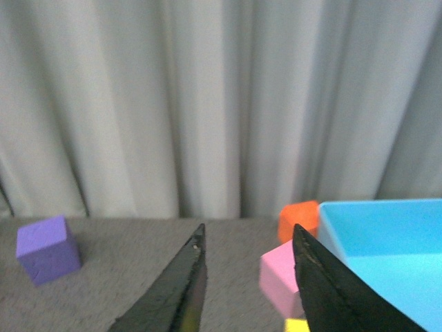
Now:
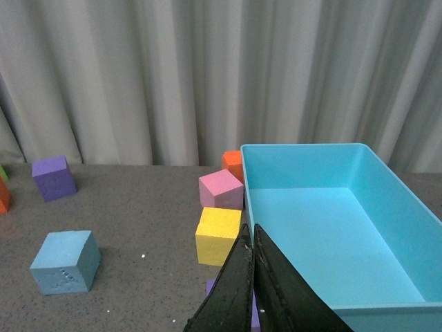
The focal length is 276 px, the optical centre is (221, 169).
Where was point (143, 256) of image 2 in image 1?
out of view
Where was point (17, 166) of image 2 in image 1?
[1, 222]
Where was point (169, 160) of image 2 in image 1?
[201, 210]
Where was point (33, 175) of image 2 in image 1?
[18, 252]
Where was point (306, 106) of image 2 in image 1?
[392, 141]
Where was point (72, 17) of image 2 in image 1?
[74, 27]
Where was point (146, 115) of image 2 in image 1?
[174, 155]
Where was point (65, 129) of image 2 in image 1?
[65, 175]
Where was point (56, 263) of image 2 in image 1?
out of view
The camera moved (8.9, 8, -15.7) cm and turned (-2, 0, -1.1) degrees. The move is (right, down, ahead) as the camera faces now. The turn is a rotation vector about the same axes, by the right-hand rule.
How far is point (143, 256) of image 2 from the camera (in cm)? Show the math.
In image 1: out of view, so can't triangulate
Depth by eye ≈ 42.8 cm
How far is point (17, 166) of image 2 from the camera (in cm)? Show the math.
In image 1: (1, 222)
Lens distortion: small
Corrected for the turn = (1, 222) rotated by (2, 0, 1.1) degrees = (1, 208)
Disparity in y = 208 - 166 = 42 px
Pixels from centre = 208 - 169 = 39 px
Depth = (focal length × move down - pixels from centre × move ahead) / disparity = (276 × 8 - 39 × (-15.7)) / 42 = (2208 - (-612.3)) / 42 = 2820.3 / 42 = 67.2 cm
